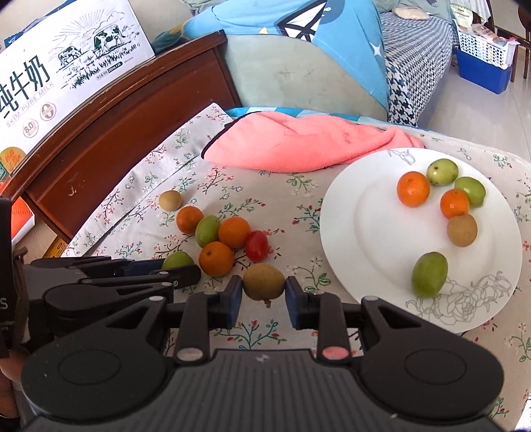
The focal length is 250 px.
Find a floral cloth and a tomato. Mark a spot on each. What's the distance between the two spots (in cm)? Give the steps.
Floral cloth: at (129, 225), depth ≈ 32.5 cm
Tomato: at (257, 245), depth ≈ 21.5 cm
Offset in the image plane ≈ 18.9 cm
Depth offset = 32.5 - 21.5 = 11.0 cm
Straight-line distance = sqrt(offset in the image plane^2 + depth offset^2) = sqrt(18.9^2 + 11.0^2) = 21.9 cm
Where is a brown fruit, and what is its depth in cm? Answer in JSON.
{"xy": [461, 228], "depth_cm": 15.3}
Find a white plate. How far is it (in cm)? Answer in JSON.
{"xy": [373, 239], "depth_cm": 19.6}
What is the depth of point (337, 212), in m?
0.216
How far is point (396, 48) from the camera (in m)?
0.421
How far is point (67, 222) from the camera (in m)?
0.322
